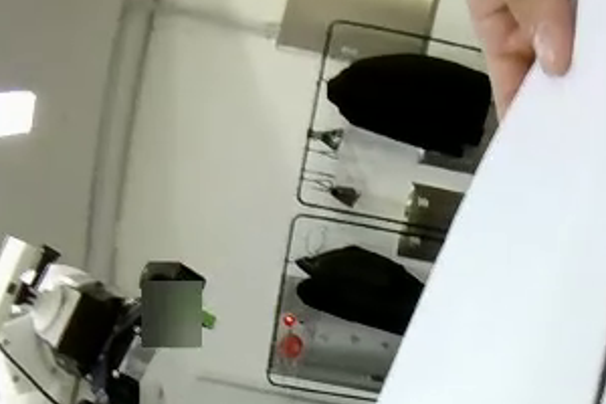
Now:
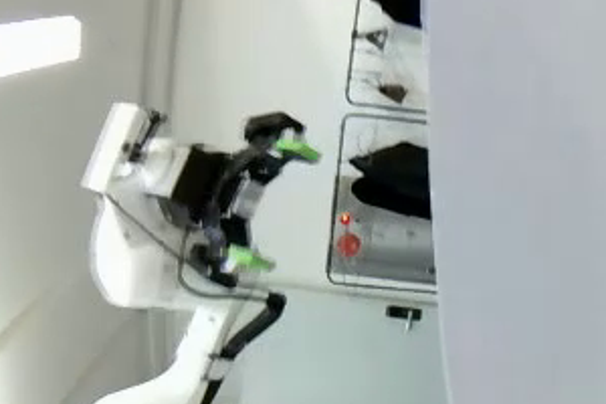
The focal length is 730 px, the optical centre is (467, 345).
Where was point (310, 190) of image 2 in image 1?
[256, 286]
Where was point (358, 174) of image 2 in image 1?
[304, 276]
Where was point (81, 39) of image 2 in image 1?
[35, 112]
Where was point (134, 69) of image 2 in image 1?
[88, 146]
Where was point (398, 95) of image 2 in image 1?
[350, 199]
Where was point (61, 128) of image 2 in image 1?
[8, 204]
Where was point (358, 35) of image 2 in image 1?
[313, 134]
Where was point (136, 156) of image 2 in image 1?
[25, 297]
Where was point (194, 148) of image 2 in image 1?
[86, 293]
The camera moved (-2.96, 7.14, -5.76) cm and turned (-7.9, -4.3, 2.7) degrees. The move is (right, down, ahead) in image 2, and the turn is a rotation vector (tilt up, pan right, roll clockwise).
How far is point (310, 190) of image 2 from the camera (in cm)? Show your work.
In image 1: (256, 286)
Lens distortion: too large to triangulate
Estimated depth ≈ 436.3 cm
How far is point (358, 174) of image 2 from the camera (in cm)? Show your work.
In image 1: (304, 276)
Lens distortion: small
Corrected for the turn = (304, 276) rotated by (7.9, 4.3, -2.7) degrees = (352, 181)
Shift in y = 181 − 174 = 7 px, too small to triangulate
Estimated depth ≈ 428.9 cm
